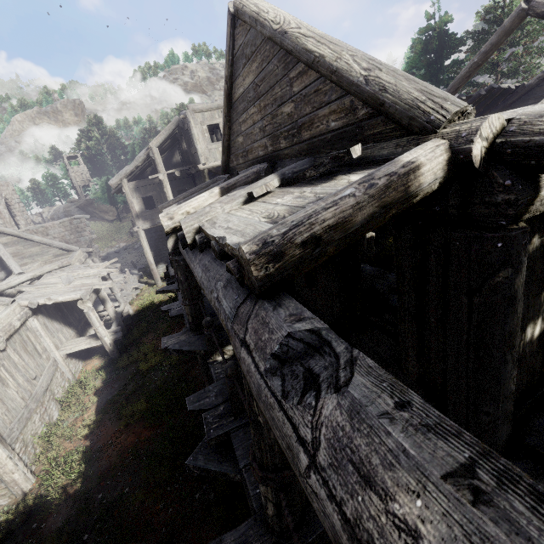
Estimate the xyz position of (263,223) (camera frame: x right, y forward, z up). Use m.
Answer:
(-0.08, 2.57, 0.46)

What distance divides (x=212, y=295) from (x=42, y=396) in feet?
41.4

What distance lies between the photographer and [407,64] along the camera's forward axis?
79.6 ft

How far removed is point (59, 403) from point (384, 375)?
15042mm

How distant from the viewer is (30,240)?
718 inches

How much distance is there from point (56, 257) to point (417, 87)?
76.2 feet

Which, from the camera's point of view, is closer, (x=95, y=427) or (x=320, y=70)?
(x=320, y=70)

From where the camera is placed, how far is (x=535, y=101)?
1201cm

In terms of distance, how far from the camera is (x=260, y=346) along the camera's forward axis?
62.1 inches

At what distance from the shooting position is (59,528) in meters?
6.67

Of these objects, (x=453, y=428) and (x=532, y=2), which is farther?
(x=532, y=2)

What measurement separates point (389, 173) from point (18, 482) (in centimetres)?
1282

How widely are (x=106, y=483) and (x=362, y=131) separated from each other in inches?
400

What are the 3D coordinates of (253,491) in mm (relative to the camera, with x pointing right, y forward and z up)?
(-198, 2953, -2386)

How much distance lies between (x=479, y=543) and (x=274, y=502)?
2.36 metres

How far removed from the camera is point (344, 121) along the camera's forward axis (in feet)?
11.7

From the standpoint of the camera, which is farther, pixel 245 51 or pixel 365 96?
pixel 245 51

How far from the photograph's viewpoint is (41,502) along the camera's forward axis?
24.9 feet

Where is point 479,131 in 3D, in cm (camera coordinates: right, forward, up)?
(166, 217, 112)

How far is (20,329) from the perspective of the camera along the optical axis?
11.0 meters

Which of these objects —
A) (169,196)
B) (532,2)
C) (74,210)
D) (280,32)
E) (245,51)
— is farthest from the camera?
(74,210)

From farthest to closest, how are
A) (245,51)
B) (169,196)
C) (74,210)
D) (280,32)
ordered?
(74,210), (169,196), (245,51), (280,32)

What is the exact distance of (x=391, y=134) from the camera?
299 cm
